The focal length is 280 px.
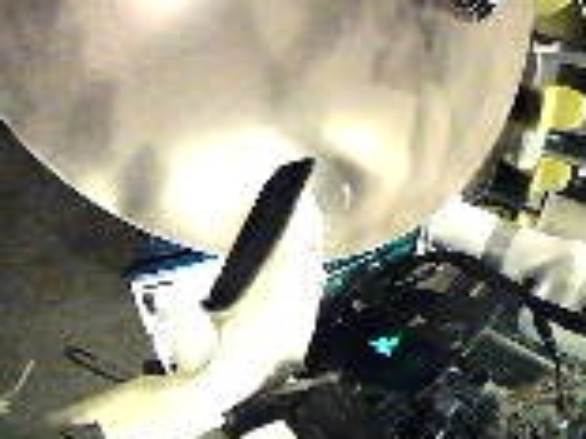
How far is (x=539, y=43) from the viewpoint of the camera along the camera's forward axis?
2.284m

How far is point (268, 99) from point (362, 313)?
386mm

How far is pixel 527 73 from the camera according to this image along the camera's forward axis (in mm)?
2350

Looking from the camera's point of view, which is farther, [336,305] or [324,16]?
[336,305]

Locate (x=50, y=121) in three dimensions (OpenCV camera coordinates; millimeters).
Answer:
(-126, -36, 115)

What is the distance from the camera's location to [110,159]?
143 millimetres

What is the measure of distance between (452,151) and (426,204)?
81mm

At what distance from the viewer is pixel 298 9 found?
14.9 centimetres

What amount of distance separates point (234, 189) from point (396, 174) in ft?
0.595

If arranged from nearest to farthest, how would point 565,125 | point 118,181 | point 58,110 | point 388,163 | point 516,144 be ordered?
point 58,110 → point 118,181 → point 388,163 → point 565,125 → point 516,144

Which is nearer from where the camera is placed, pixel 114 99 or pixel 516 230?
pixel 114 99

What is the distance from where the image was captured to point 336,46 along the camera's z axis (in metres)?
0.178

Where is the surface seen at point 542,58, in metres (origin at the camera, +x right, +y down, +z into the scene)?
(3.243, -1.673, 2.420)

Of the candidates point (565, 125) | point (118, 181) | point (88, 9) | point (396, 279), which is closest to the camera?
point (88, 9)

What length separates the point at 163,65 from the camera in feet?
0.426

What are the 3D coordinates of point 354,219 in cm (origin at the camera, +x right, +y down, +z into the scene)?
(6.1, 0.2, 29.1)

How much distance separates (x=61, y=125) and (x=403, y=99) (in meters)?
0.275

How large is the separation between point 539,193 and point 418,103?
3.795 m

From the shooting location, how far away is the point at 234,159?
0.606 feet

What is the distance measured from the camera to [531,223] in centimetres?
287.5

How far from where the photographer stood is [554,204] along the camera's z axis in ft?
9.230

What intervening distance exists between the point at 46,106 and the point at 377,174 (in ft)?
0.884
